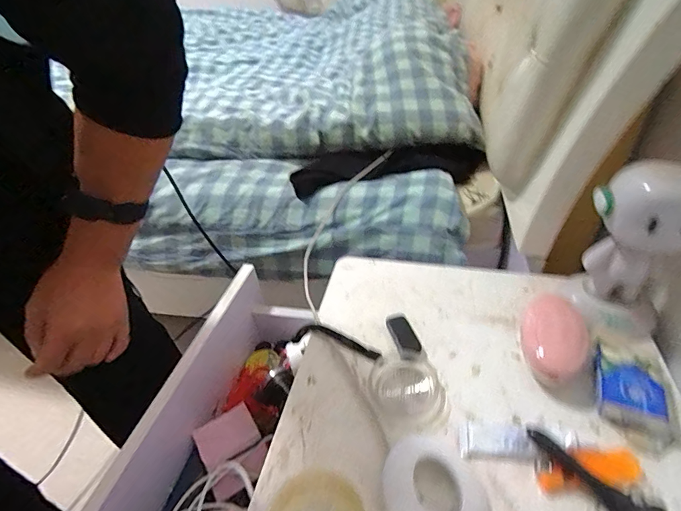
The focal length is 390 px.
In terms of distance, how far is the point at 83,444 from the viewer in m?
0.835

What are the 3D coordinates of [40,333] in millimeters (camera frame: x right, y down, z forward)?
(-286, 75, 410)

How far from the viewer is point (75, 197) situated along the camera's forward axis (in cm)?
50.5

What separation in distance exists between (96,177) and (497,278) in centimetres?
46.0

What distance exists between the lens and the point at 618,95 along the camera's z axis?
375 mm

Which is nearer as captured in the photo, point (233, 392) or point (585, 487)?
point (585, 487)

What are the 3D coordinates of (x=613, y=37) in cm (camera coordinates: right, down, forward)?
(21.1, -16.9, 28.2)

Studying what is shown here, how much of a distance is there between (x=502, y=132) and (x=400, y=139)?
195 mm

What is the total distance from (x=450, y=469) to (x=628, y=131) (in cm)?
41.6

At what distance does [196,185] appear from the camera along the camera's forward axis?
73.2 centimetres

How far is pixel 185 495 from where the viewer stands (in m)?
0.427

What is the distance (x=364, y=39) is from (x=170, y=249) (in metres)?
0.918

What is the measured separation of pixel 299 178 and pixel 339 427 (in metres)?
0.459

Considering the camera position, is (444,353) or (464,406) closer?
(464,406)

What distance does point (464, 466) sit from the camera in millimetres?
318

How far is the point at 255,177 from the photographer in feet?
2.448

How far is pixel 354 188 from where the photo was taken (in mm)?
673

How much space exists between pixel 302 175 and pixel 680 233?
1.777 feet

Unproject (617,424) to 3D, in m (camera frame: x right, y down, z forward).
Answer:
(0.254, 0.156, 0.335)

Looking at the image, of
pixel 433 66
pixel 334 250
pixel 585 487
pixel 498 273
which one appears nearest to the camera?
pixel 585 487

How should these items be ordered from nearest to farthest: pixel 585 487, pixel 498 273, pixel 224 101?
pixel 585 487 → pixel 498 273 → pixel 224 101

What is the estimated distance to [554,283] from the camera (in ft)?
1.573
